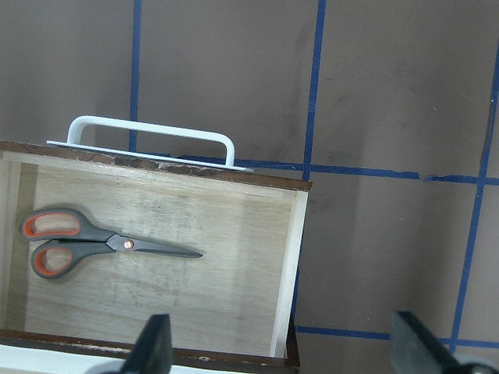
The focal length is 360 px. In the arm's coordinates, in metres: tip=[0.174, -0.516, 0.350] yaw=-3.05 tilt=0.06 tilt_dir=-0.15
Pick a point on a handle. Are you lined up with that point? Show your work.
Handle: at (80, 122)
Where the gripper would land: (274, 224)
Offset right in the image: about -0.190 m
Offset up in the image: about 0.109 m
Image right, in the arm's axes = (cos(yaw), sin(yaw)) = (cos(-3.05), sin(-3.05)) = (-0.996, -0.091)
Image up, in the arm's axes = (-sin(yaw), cos(yaw)) = (0.091, -0.996)
Move = offset right * image right + offset up * image up = -0.190 * (-0.996, -0.091) + 0.109 * (0.091, -0.996) = (0.199, -0.091) m
Goal = tip + move = (0.174, -0.516) + (0.199, -0.091) = (0.373, -0.607) m
Distance to move = sqrt(0.199^2 + (-0.091)^2) = 0.219 m
Lined up (within 0.02 m)? 0.219 >= 0.02, so no
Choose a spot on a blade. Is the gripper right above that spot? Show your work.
Blade: at (120, 243)
Where the gripper would land: (274, 224)
Offset right in the image: about -0.164 m
Offset up in the image: about -0.017 m
Image right, in the arm's axes = (cos(yaw), sin(yaw)) = (cos(-3.05), sin(-3.05)) = (-0.996, -0.091)
Image up, in the arm's axes = (-sin(yaw), cos(yaw)) = (0.091, -0.996)
Move = offset right * image right + offset up * image up = -0.164 * (-0.996, -0.091) + (-0.017) * (0.091, -0.996) = (0.162, 0.032) m
Goal = tip + move = (0.174, -0.516) + (0.162, 0.032) = (0.336, -0.484) m
Distance to move = sqrt(0.162^2 + 0.032^2) = 0.165 m
Lined up (within 0.02 m)? 0.165 >= 0.02, so no
